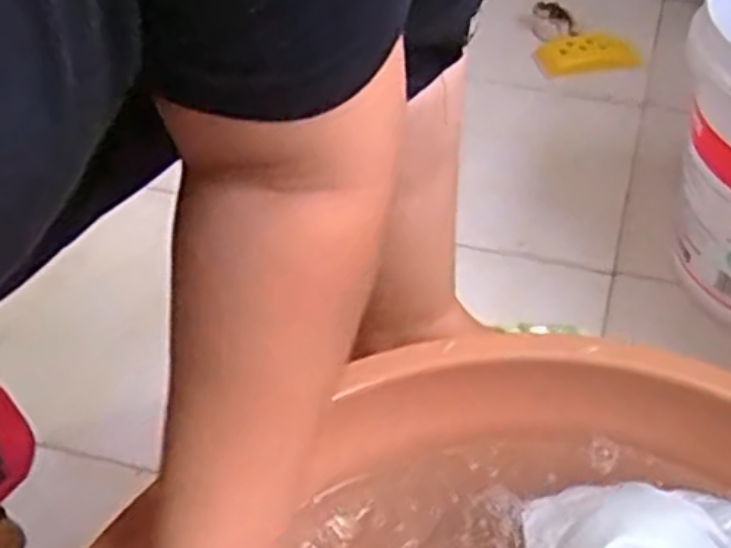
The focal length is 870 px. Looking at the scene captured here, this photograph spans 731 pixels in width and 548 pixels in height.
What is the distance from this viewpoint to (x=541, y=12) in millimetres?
1132

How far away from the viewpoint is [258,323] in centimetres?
36.0

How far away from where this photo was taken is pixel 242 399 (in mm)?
371

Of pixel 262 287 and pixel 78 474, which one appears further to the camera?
pixel 78 474

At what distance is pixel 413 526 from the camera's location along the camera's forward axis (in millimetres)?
522

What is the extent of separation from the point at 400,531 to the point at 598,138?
0.618 meters

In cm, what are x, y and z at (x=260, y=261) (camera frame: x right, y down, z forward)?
(-4.0, -0.5, 35.2)

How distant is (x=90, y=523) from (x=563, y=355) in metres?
0.368

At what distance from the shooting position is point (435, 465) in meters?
0.552

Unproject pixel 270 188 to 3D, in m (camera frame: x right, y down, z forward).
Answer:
(-0.036, -0.033, 0.344)

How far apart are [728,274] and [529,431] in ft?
0.902

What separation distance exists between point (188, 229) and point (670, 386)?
1.034 ft

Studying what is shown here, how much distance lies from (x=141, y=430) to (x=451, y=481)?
0.804 ft

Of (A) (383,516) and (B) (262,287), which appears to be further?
(A) (383,516)

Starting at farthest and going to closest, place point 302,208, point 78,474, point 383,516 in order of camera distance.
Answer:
point 78,474 → point 383,516 → point 302,208

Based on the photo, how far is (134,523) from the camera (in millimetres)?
469

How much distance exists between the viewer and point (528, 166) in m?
0.976

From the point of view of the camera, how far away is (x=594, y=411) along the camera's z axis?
548mm

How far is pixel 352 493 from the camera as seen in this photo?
0.535 meters

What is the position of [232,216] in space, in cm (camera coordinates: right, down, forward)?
(-5.1, -2.3, 35.4)

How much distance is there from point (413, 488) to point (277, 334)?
219 millimetres

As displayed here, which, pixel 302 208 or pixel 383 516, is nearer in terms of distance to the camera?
pixel 302 208

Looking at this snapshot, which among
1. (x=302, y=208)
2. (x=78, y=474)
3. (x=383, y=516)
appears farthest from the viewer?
(x=78, y=474)
